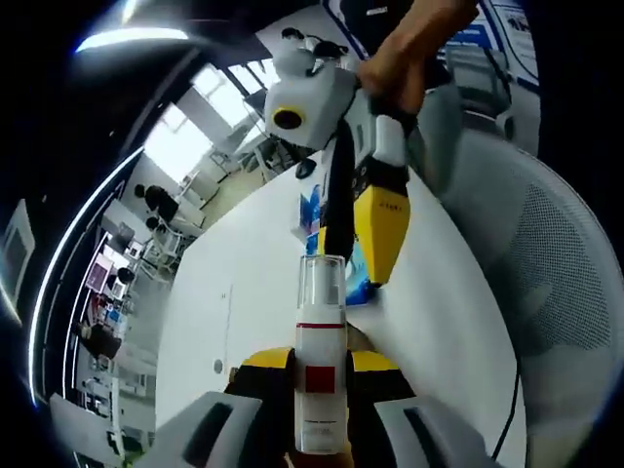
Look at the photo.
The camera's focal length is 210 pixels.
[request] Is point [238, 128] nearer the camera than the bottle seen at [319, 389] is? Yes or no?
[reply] No
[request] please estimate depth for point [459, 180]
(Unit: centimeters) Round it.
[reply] About 27 cm
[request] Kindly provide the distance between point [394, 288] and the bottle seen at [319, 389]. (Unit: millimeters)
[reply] About 250 mm
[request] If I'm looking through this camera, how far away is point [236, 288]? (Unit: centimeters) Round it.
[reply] About 54 cm
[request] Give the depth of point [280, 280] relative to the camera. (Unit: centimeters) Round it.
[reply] About 46 cm
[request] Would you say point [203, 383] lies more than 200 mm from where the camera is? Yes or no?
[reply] Yes
